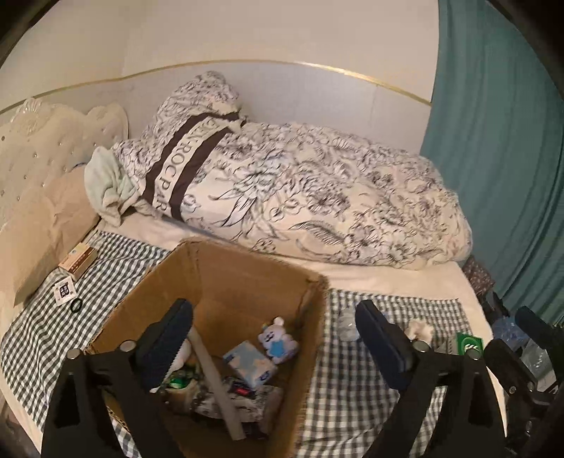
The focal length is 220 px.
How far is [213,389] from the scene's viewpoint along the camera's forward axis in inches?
9.30

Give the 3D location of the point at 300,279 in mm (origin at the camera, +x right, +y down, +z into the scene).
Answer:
(39, 53, 303)

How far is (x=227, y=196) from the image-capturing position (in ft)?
1.576

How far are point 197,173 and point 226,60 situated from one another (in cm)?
95.9

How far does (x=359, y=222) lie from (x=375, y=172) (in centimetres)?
27.3

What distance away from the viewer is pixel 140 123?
1195mm

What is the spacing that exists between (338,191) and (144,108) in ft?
4.854

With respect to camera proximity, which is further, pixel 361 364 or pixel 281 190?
pixel 281 190

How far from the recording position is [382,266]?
1.801 ft

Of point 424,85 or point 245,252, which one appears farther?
point 424,85

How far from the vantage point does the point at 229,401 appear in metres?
0.224

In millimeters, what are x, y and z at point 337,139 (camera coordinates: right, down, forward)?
(215, -344, 653)

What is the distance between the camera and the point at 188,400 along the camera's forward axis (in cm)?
22.1

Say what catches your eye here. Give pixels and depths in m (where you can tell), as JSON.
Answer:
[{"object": "pale blue tissue pack", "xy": [248, 365], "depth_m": 0.286}, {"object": "black ring", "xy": [76, 304]}, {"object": "rolled floral duvet", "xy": [300, 197], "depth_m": 0.502}, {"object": "small carton", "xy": [77, 262]}, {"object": "card", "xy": [63, 292]}, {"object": "small blue-and-white bear toy", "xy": [276, 339], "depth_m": 0.310}]

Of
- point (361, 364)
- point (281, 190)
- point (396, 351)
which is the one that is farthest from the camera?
point (281, 190)

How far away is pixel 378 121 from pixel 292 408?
1234 mm

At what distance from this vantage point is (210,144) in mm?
504

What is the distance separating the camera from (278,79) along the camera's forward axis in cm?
92.0
